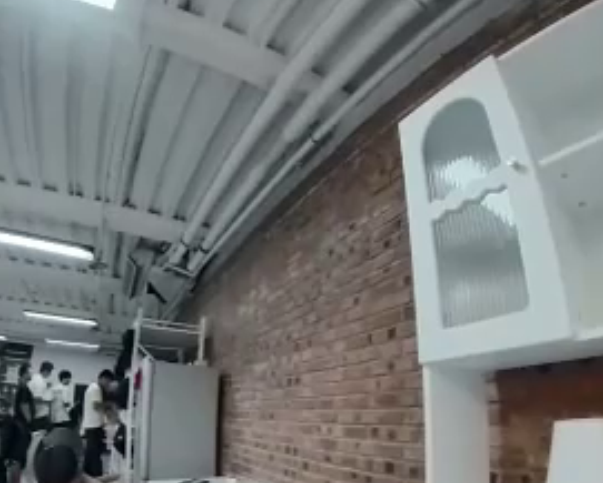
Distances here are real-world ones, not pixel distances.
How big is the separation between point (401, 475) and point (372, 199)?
3.704 ft

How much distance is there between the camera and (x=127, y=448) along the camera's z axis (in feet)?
7.356

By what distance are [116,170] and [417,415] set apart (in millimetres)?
2842

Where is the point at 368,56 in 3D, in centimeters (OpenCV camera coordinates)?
(26.5, -79.5, 140.5)

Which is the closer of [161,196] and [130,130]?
[130,130]

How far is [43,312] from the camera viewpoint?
194.61 inches

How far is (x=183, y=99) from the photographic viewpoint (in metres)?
2.143

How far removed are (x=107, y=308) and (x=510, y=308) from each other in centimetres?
610.5

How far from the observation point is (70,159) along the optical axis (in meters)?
2.588

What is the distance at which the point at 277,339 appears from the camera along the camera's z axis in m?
1.919

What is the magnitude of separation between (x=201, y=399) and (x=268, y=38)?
7.922ft

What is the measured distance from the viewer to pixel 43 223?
341.1cm

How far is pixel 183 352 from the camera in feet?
12.641

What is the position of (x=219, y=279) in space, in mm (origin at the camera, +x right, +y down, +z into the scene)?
(-826, 358, 3344)

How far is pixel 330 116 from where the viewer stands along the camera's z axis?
1743mm

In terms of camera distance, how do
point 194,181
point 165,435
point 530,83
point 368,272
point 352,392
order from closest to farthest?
point 530,83, point 352,392, point 368,272, point 165,435, point 194,181

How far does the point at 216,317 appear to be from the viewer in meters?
3.100

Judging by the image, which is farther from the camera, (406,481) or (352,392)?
(352,392)

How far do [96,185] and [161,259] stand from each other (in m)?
1.118

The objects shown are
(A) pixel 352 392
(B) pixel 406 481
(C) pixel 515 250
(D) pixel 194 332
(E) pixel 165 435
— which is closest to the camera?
(C) pixel 515 250

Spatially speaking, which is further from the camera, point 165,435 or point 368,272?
point 165,435

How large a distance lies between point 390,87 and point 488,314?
1382 mm

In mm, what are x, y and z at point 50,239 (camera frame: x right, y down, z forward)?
(-2463, -144, 3009)
